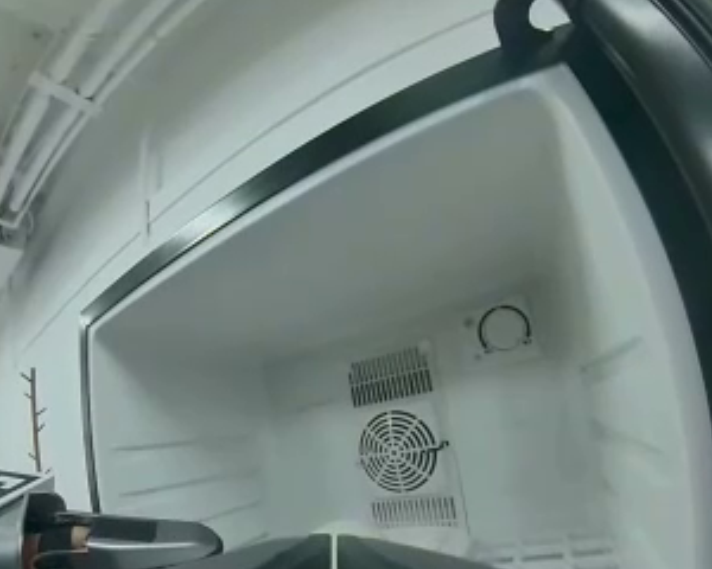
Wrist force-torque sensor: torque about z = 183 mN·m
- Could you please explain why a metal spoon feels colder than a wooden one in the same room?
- Metal conducts heat away from your hand faster than wood does, so it feels colder even at the same temperature.
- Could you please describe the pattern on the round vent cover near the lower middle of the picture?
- It has concentric rings of slots divided by spokes, a bit like a spider's web.
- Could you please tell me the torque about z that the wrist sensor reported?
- 183 mN·m
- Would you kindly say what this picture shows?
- It shows the empty white interior of an open, dark-framed refrigerator-like cabinet with vents on its back wall, and parts of a gripper at the bottom edge.
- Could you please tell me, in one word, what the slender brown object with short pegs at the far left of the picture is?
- Rack
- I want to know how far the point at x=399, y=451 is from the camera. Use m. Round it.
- 0.31 metres
